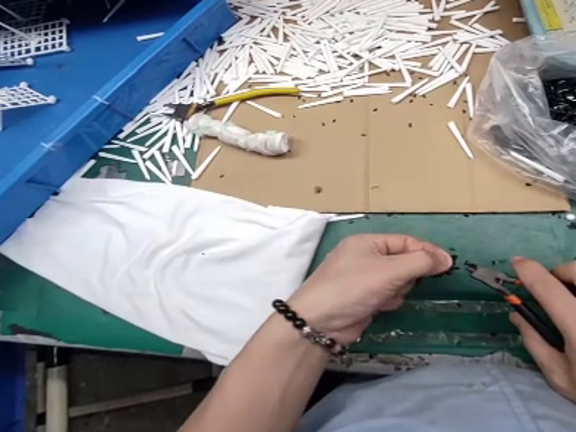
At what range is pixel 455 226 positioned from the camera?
0.417 m

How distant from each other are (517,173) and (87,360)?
5.058 feet

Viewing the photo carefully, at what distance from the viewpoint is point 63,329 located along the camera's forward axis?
519 mm

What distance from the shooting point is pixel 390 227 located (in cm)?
43.3

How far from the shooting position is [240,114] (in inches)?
19.13

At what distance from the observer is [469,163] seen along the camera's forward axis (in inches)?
16.26

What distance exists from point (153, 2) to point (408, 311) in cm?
55.7

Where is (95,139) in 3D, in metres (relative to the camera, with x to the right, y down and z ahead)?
(-0.213, -0.115, 0.536)

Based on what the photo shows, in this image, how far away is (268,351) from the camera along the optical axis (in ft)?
1.062

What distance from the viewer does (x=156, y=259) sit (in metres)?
0.490

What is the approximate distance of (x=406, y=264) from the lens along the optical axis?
329mm

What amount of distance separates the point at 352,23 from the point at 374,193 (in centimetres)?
25.4

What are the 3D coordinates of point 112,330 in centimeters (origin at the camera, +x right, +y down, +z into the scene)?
(-15.7, 13.2, 49.8)

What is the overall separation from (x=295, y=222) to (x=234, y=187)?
0.276 feet

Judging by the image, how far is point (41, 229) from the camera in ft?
1.780

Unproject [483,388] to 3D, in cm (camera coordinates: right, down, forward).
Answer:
(11.4, 12.8, 29.7)
